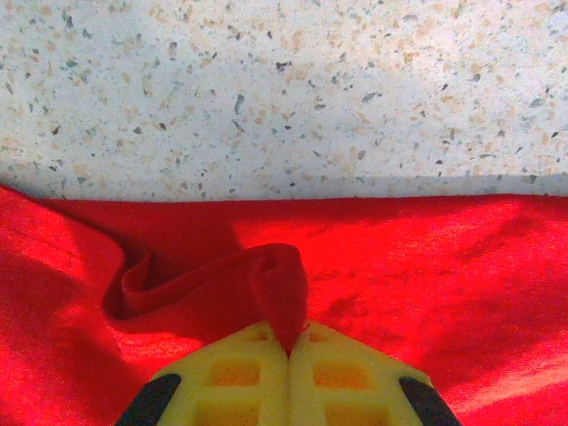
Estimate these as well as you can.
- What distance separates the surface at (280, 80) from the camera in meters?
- About 0.111 meters
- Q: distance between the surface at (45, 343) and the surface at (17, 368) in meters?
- About 0.012 meters
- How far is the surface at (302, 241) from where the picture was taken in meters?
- About 0.106 meters
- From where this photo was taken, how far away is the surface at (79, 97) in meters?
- About 0.115 meters
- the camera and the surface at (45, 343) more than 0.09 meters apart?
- Yes
